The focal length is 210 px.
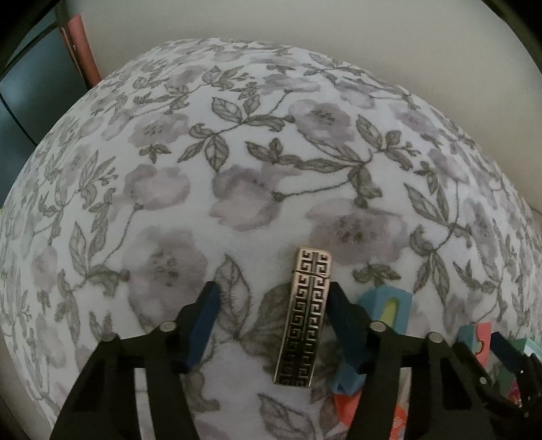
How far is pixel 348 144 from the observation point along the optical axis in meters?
0.170

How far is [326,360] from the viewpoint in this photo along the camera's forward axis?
10.1 cm

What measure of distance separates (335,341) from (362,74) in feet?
1.107

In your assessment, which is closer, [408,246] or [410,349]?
[410,349]

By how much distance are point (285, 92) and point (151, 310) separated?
238mm

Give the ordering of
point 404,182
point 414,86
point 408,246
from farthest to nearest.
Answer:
point 414,86 → point 404,182 → point 408,246

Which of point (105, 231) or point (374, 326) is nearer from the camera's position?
point (374, 326)

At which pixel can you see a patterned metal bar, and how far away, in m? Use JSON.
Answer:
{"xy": [304, 317], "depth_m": 0.100}

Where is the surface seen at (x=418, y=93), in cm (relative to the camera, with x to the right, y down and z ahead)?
(24.4, -21.6, 24.0)

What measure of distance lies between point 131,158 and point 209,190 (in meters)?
0.099

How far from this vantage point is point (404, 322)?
97 mm

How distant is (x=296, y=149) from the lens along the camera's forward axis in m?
0.165

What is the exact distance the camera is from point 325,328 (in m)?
0.109

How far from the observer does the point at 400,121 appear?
194mm

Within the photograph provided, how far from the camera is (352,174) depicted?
15.6 cm

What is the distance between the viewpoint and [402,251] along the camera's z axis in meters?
0.128

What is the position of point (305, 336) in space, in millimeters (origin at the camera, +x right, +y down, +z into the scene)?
(18, 60, 96)

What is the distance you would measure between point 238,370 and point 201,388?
28 millimetres
